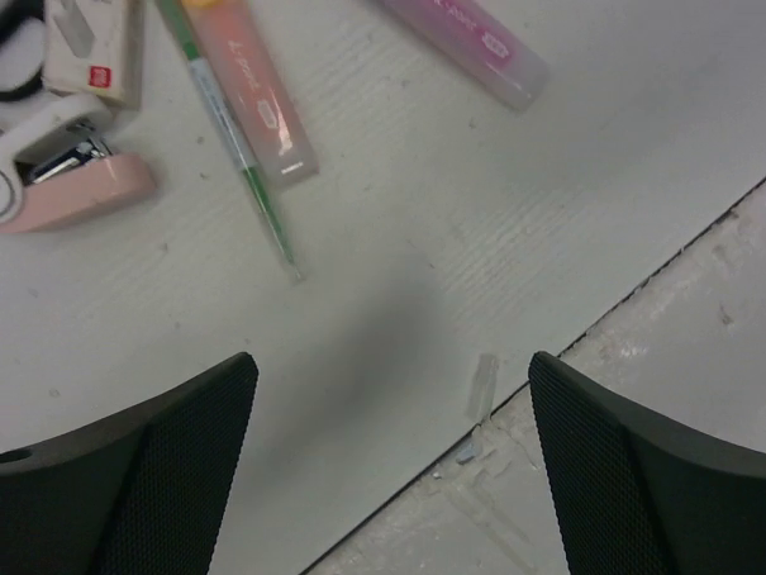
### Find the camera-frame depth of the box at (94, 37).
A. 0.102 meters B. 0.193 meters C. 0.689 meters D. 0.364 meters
B

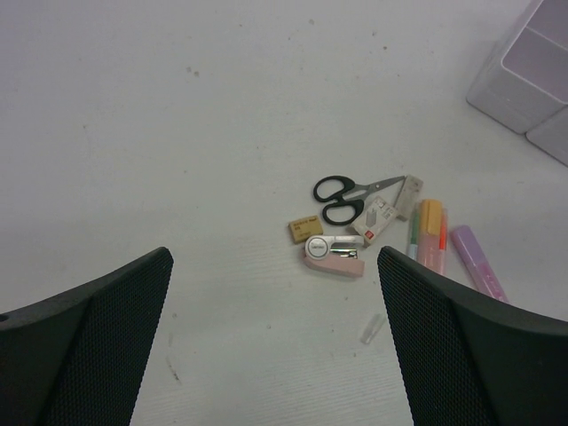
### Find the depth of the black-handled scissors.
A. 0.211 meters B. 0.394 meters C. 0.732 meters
B

